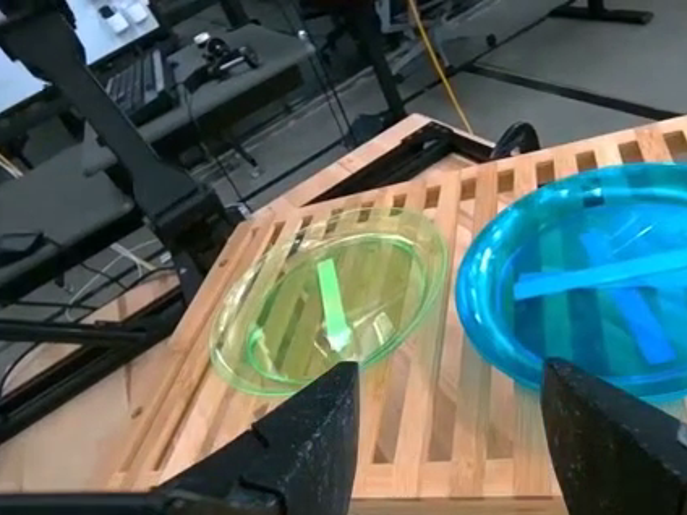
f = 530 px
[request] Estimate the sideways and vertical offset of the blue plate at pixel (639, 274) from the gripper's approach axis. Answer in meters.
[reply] Right by 0.103 meters, down by 0.026 meters
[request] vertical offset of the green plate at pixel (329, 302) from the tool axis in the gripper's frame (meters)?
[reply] Down by 0.069 meters
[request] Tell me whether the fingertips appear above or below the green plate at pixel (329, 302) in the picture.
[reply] Below
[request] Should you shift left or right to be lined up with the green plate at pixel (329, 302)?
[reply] Left
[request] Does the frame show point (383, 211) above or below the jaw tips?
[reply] Above
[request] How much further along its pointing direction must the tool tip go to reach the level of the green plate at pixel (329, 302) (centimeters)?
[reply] 22.0 centimeters
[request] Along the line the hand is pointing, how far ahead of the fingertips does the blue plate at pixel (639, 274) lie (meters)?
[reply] 0.147 meters
